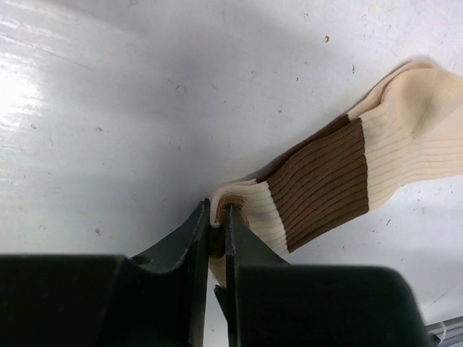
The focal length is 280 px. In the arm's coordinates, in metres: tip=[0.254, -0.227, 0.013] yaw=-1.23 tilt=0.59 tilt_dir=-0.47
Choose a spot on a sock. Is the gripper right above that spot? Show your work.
Sock: at (399, 139)
Going straight down, the gripper lands at: (214, 203)
Offset right in the image ≈ 0.121 m
Offset up in the image ≈ 0.024 m
Image right, in the arm's axes = (cos(yaw), sin(yaw)) = (cos(-1.23), sin(-1.23)) = (0.334, -0.942)
Image up, in the arm's axes = (-sin(yaw), cos(yaw)) = (0.942, 0.334)
Move = offset right × image right + offset up × image up = 0.121 × (0.334, -0.942) + 0.024 × (0.942, 0.334) = (0.063, -0.106) m
Goal = tip + move = (0.254, -0.227) + (0.063, -0.106) = (0.317, -0.333) m
Distance to move = √(0.063² + (-0.106)²) = 0.123 m
Lined up (within 0.02 m)? 0.123 ≥ 0.02, so no
